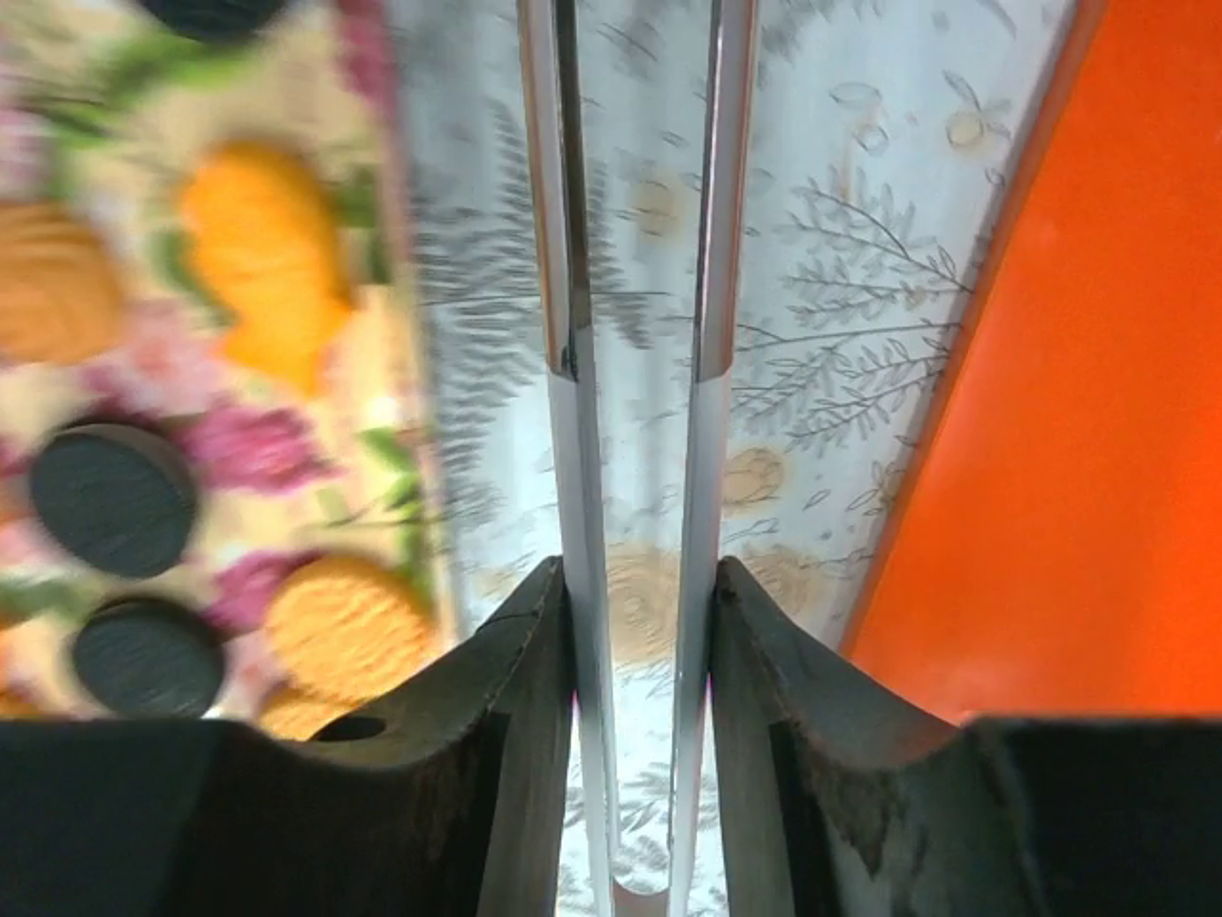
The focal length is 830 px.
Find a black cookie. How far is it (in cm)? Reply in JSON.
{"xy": [147, 654], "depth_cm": 24.5}
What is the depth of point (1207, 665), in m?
0.275
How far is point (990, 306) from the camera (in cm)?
22.0
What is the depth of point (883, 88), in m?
0.197
